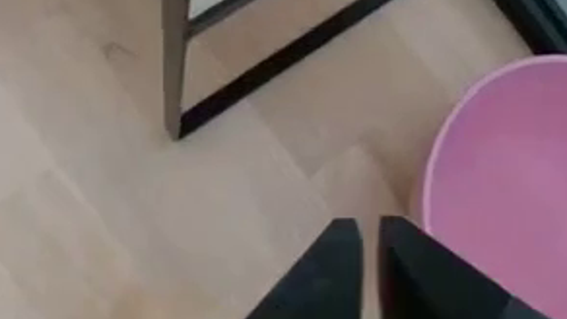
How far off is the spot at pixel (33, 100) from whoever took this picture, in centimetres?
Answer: 30.6 cm.
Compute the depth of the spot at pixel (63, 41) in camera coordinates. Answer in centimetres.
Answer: 31.4 cm.
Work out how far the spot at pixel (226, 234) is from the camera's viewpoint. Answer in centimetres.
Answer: 31.3 cm.
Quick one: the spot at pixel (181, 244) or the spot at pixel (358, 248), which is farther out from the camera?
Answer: The spot at pixel (181, 244).
